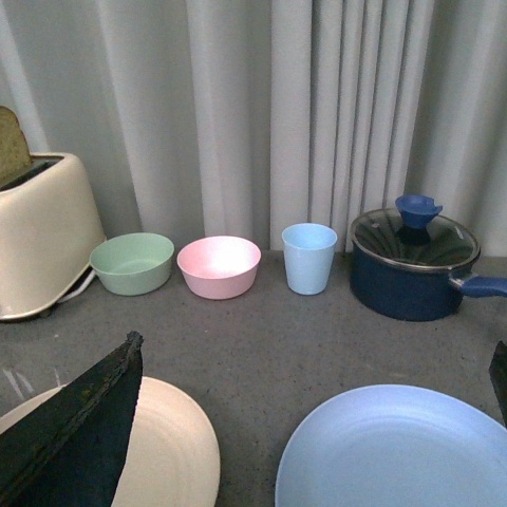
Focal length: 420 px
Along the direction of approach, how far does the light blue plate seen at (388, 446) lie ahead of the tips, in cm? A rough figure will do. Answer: 17 cm.
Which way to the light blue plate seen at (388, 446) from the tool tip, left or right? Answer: Right.
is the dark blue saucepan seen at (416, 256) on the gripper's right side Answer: Yes.
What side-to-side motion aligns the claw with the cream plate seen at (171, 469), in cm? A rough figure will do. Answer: Left: 10 cm.
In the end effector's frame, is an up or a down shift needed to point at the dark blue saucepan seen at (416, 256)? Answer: Down.
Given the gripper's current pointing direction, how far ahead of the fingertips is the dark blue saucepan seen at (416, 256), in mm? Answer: 374 mm.
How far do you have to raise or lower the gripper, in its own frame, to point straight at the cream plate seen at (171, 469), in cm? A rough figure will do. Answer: Down: 26 cm.
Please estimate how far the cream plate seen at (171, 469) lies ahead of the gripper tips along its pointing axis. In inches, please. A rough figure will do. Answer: 5 in.
